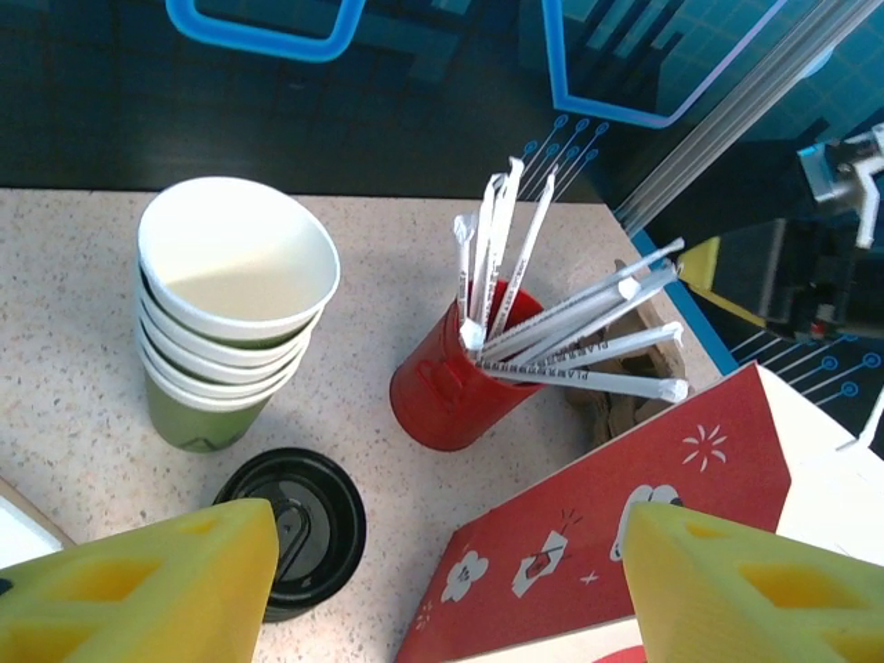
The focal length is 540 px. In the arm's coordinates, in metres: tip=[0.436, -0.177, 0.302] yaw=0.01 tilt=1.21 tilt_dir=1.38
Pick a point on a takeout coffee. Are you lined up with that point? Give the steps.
Takeout coffee: pixel (293, 532)
Going straight down, the gripper lands: below the picture
Offset right in the picture ≈ 0.021 m
Offset up in the picture ≈ 0.076 m
Picture right, in the arm's axes = (cos(yaw), sin(yaw)) = (cos(0.01), sin(0.01)) = (1.000, 0.010)
Picture up, in the arm's axes = (-sin(yaw), cos(yaw)) = (-0.010, 1.000)
Move = offset right × picture right + offset up × picture up = 0.021 × (1.000, 0.010) + 0.076 × (-0.010, 1.000) = (0.020, 0.076) m
New position = tip + move = (0.436, -0.177) + (0.020, 0.076) = (0.456, -0.101) m
Distance to move = √(0.020² + 0.076²) = 0.079 m
Lined up (within 0.02 m)? 0.079 ≥ 0.02, so no
